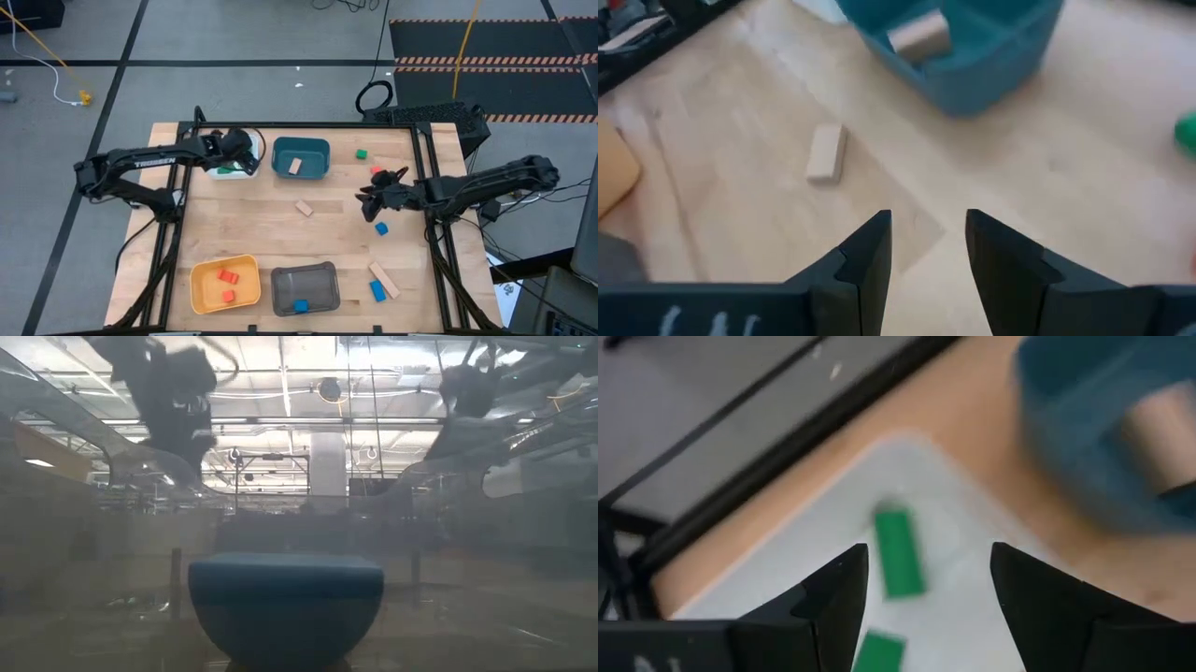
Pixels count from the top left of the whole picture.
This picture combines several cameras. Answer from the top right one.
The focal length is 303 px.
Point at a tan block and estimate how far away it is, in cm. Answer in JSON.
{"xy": [827, 152], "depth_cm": 28.4}
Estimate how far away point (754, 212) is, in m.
0.28
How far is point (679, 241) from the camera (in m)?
0.29
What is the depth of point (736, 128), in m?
0.35
